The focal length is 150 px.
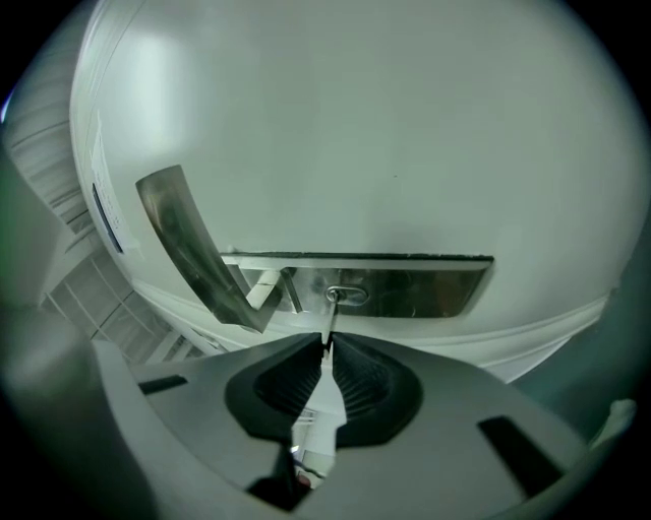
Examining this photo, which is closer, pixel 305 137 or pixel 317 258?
pixel 305 137

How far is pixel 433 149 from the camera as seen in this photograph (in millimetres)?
66

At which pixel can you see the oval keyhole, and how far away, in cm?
(347, 295), 13.2 cm

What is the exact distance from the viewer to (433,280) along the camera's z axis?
110 mm

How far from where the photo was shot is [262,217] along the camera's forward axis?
11.6 cm

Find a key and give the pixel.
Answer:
[328, 323]

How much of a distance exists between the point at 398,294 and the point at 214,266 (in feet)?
0.448

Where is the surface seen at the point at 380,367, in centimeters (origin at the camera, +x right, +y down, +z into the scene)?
(2.6, 5.3, 6.3)

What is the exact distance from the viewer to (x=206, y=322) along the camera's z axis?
287 mm

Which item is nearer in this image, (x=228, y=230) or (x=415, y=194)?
(x=415, y=194)

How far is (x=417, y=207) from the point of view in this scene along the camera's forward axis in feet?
0.289

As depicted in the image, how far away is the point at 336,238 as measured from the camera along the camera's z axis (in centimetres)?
11.3

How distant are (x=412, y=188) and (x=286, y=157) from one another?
0.268 ft

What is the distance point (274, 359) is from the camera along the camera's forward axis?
6.6 centimetres

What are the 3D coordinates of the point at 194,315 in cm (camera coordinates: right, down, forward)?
(-32.4, 14.1, 29.7)

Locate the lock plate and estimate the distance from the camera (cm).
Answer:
[407, 287], 11.8 cm

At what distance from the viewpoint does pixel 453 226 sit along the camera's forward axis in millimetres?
89

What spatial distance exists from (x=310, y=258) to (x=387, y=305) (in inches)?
3.18

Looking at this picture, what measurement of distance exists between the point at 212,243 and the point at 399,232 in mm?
131

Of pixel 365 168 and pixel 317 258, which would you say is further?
pixel 317 258
